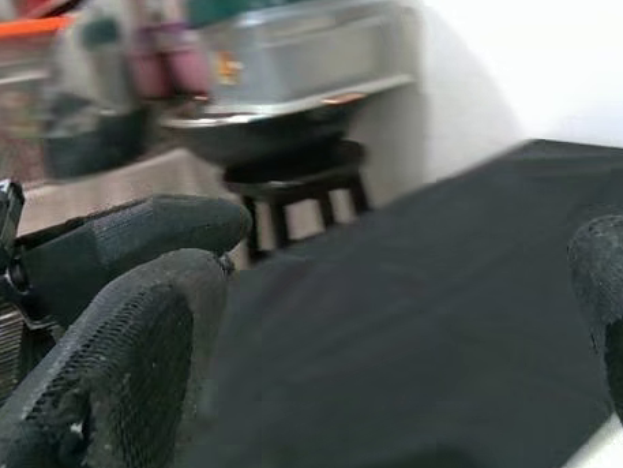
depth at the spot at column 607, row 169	612mm
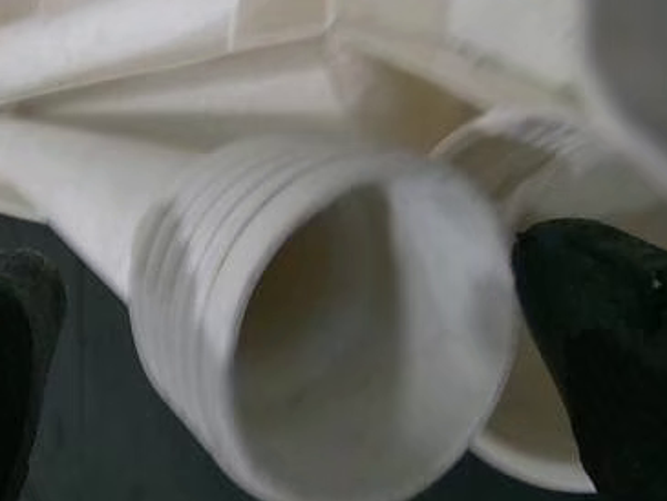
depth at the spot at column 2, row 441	74mm
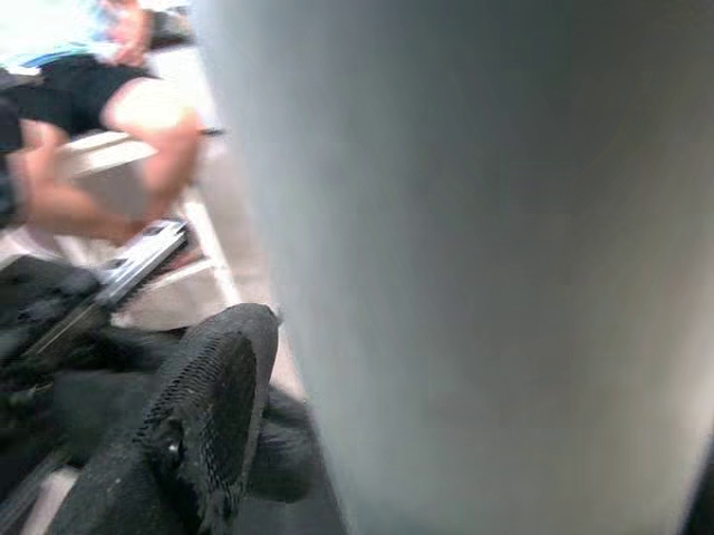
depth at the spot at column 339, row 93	38mm
